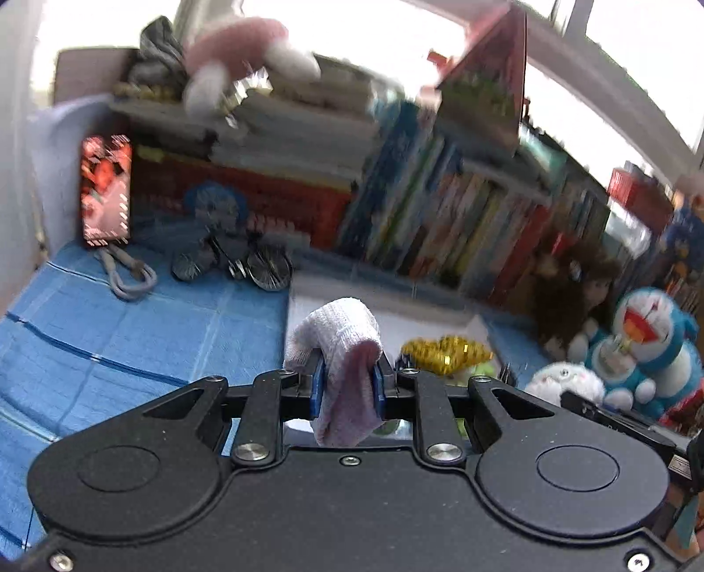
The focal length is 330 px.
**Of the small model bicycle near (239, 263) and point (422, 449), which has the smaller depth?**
Going with point (422, 449).

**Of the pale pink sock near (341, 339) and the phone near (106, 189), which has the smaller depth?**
Going with the pale pink sock.

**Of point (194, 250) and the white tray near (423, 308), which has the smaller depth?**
Going with point (194, 250).

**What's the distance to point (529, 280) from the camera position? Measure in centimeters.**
That's 58.2 centimeters.

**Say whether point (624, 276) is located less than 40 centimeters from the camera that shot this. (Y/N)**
N

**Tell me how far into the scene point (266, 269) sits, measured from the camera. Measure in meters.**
Roughly 0.450 meters from the viewpoint.

